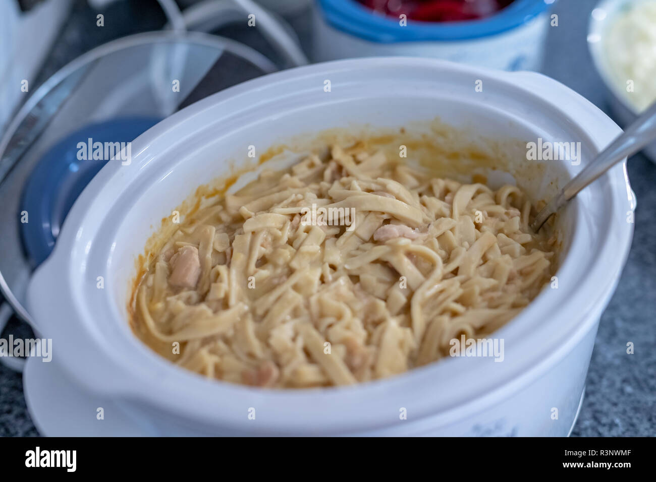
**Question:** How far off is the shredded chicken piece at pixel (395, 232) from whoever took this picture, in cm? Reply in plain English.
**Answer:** 54.7 cm from the camera.

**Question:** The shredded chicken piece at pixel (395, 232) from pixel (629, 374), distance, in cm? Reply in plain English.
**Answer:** approx 20.4 cm

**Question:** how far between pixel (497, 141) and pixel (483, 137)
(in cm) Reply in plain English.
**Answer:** Around 0.9 cm, point to point.

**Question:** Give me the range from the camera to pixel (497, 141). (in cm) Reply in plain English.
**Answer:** It's about 58.9 cm away.

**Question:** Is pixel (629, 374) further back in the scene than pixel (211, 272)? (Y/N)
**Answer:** Y

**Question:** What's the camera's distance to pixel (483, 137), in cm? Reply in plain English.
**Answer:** Approximately 59.3 cm.

